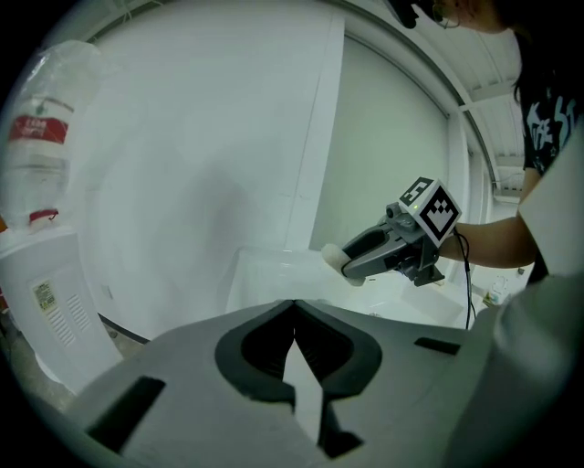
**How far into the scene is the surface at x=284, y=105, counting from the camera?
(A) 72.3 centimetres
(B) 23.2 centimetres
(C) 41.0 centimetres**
C

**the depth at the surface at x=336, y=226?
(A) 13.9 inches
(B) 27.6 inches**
B

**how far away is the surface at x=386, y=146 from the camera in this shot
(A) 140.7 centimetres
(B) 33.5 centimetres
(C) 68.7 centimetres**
C

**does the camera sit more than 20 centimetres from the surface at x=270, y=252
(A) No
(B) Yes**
B

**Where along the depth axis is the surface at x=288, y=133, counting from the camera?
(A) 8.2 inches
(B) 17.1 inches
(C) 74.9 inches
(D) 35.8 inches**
B

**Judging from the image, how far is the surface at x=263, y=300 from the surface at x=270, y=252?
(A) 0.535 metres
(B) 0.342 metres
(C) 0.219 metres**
C

